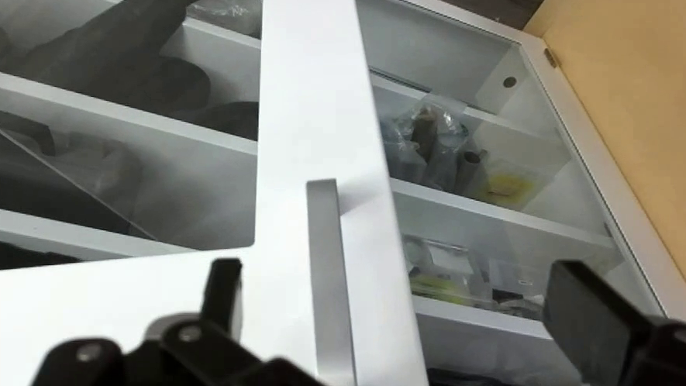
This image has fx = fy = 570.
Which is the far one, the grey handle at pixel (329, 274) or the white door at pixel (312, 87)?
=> The white door lies farther out.
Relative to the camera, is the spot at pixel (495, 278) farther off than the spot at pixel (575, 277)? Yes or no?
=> yes
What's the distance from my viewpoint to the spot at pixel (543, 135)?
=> I'd say 1172 mm.
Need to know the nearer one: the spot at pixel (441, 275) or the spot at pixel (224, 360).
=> That's the spot at pixel (224, 360).
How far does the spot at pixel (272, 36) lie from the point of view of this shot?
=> The camera is 362 mm from the spot at pixel (272, 36).
